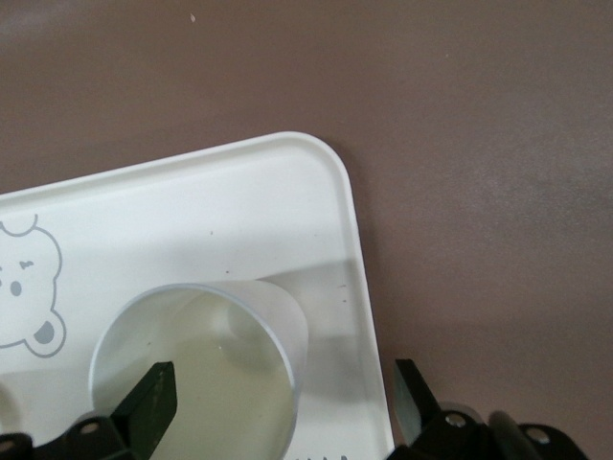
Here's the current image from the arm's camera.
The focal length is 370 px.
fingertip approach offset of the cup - 45 millimetres
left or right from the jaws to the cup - left
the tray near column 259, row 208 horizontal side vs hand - left
